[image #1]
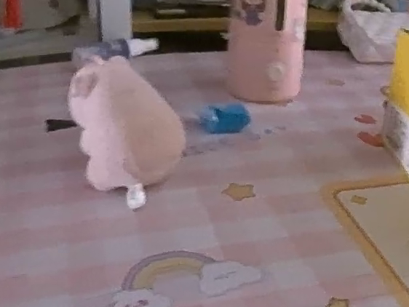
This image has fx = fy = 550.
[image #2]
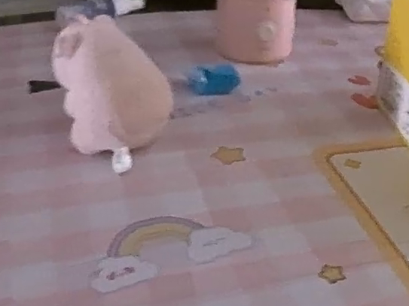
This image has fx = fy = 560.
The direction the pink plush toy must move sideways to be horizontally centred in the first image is right.
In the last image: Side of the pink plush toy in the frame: left.
